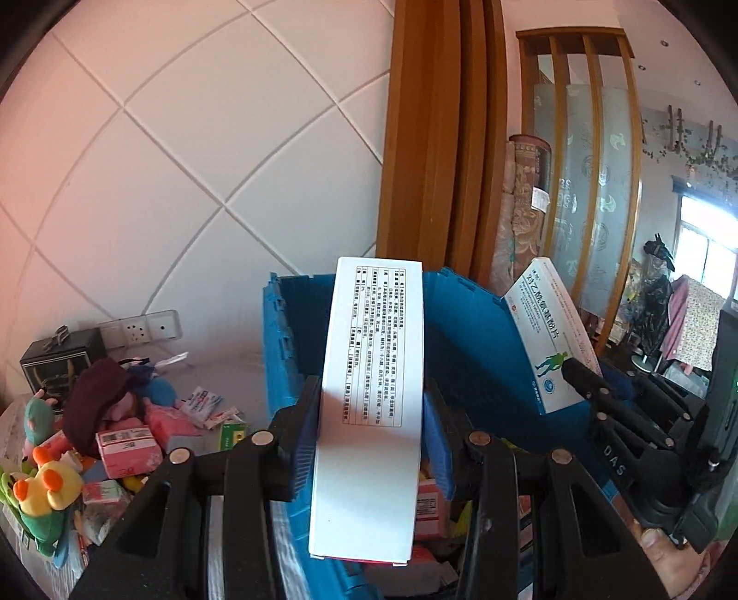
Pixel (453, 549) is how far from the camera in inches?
10.7 inches
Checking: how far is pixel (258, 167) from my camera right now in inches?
23.5 inches
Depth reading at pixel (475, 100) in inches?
25.9 inches
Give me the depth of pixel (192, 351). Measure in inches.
26.3 inches
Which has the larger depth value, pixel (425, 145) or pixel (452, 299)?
pixel (425, 145)
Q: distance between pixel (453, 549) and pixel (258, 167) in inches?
33.2 inches
